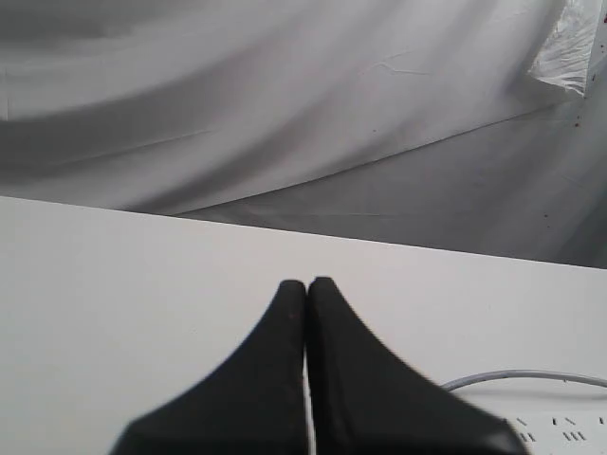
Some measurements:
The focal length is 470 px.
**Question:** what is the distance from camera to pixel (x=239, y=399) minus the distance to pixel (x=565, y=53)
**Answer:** roughly -1.017 metres

